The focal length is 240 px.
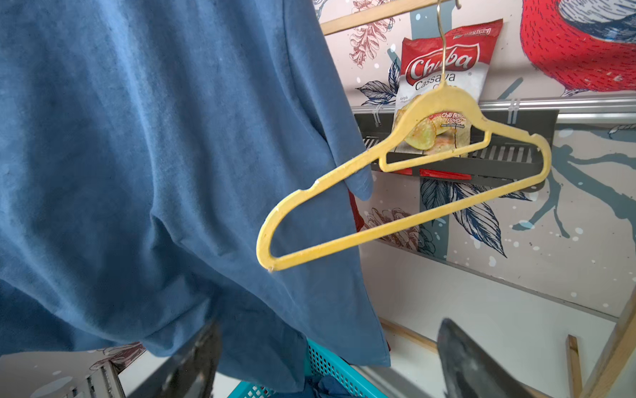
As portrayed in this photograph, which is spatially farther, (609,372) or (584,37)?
(584,37)

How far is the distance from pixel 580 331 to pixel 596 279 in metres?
0.12

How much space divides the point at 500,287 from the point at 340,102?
2.184ft

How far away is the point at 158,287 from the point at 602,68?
0.68m

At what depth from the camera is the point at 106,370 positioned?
676mm

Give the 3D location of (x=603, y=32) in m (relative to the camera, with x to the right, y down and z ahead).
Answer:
(0.442, -0.240, 0.348)

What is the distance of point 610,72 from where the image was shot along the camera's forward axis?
14.27 inches

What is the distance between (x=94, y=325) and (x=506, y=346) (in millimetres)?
666

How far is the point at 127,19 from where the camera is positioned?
0.475 ft

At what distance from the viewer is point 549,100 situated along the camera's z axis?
1.272 ft

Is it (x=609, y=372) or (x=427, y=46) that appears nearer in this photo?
(x=609, y=372)

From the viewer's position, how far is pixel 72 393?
64.5cm

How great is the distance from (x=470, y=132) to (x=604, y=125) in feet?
0.73

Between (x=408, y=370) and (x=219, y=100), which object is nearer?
(x=219, y=100)

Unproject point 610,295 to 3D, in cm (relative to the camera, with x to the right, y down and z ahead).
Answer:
(63.5, 19.4, 50.1)

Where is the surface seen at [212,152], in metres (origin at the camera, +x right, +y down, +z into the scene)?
(-0.082, -0.035, 0.193)

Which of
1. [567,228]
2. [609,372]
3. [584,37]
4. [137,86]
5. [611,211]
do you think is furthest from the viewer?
[567,228]

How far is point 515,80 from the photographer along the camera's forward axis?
0.44 m

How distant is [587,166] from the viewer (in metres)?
0.44

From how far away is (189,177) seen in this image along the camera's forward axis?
0.615 ft

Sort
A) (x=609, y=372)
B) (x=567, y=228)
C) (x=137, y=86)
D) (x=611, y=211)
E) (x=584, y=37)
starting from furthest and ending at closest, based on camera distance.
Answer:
(x=567, y=228)
(x=611, y=211)
(x=584, y=37)
(x=609, y=372)
(x=137, y=86)

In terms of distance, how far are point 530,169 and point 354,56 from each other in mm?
470

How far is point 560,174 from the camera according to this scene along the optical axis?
1.547ft
